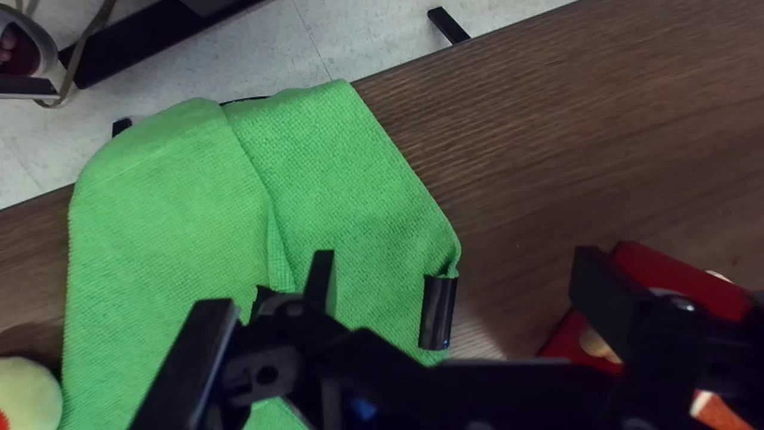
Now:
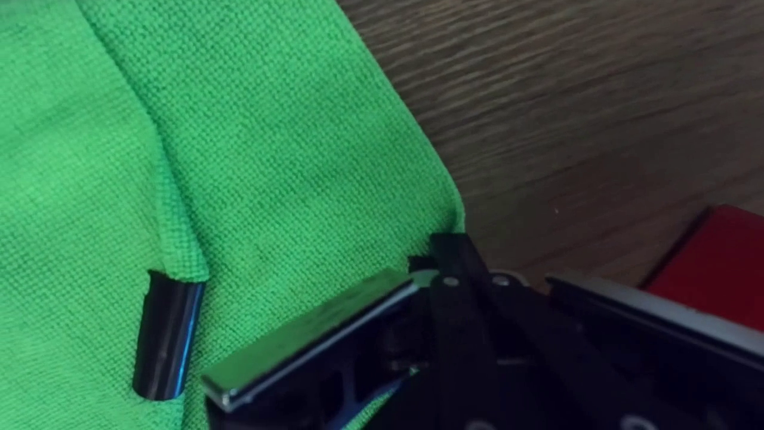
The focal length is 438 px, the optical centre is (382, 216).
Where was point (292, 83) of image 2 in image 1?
[349, 169]
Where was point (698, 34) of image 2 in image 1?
[599, 133]
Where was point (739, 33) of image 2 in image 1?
[624, 132]
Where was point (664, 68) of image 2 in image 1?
[579, 154]
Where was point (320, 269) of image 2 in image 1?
[364, 285]
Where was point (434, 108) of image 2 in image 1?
[436, 182]
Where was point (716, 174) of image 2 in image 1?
[622, 219]
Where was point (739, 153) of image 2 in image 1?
[635, 205]
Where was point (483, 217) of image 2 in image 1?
[469, 249]
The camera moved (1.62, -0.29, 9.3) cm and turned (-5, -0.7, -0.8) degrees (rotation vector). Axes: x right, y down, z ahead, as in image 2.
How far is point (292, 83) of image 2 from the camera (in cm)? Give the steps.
In image 1: (349, 169)
Lens distortion: small
Without the rotation = (349, 169) rotated by (5, 0.7, 0.8) degrees = (355, 130)
Shift in x = 355 - 292 = 63 px
Pixels from centre = 355 - 382 = -27 px
Depth = (focal length * move right - pixels from centre * move ahead) / shift = (438 * 1.62 - (-27) * 9.3) / 63 = (709.56 - (-251.1)) / 63 = 960.66 / 63 = 15.2 cm
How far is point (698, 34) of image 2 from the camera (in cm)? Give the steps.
In image 1: (599, 133)
Lens distortion: small
Without the rotation = (599, 133) rotated by (5, 0.7, 0.8) degrees = (612, 95)
Shift in x = 612 - 698 = -86 px
Pixels from centre = 612 - 382 = 230 px
Depth = (focal length * move right - pixels from centre * move ahead) / shift = (438 * 1.62 - 230 * 9.3) / (-86) = (709.56 - 2139) / (-86) = -1429.44 / (-86) = 16.6 cm
